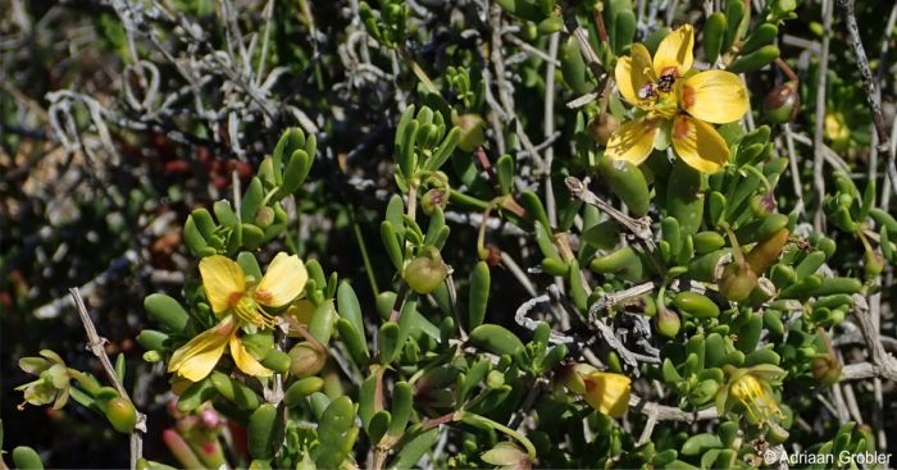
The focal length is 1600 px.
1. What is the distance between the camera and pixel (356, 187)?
~36.5 centimeters.
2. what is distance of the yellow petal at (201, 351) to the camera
~27.4 centimeters.
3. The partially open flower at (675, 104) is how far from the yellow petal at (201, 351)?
~9.4 centimeters.
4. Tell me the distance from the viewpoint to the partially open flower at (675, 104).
~28.3 centimeters.
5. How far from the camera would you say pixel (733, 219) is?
~29.3 centimeters.
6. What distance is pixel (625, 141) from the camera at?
~28.6 centimeters.
